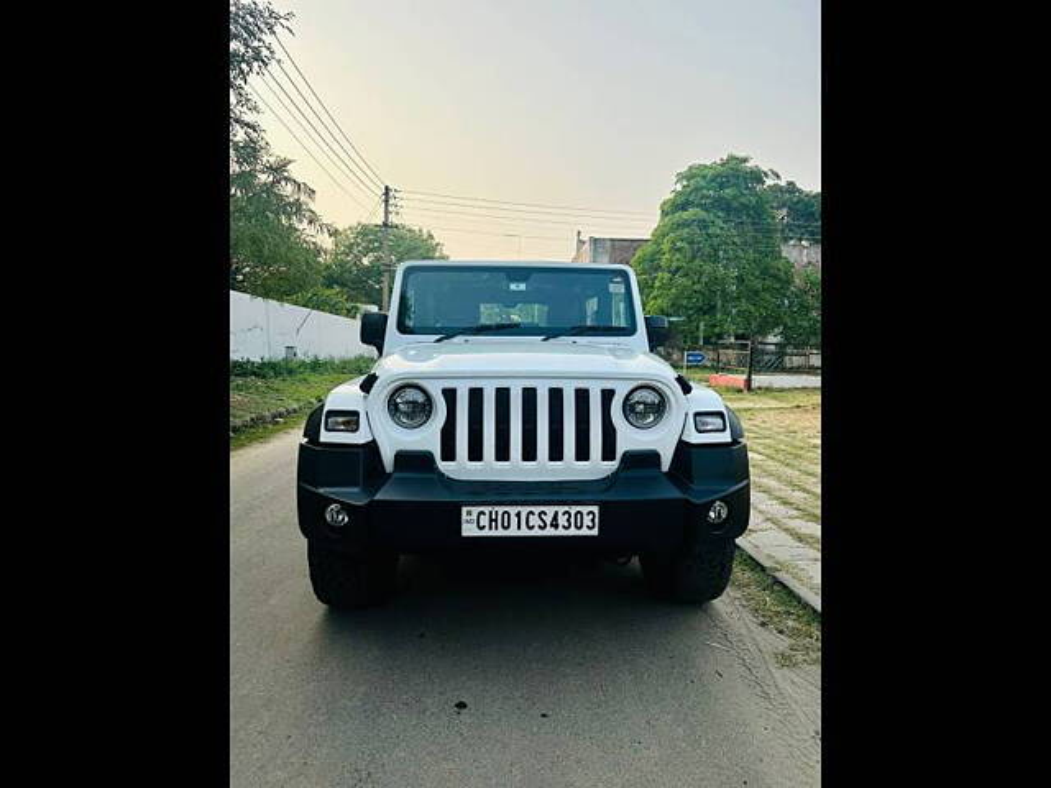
the point at column 460, row 503 z-depth:
3.0 metres
the mahindra thar z-depth:
3.2 metres
the black bumper at pixel column 442, row 496 z-depth:
3.0 metres
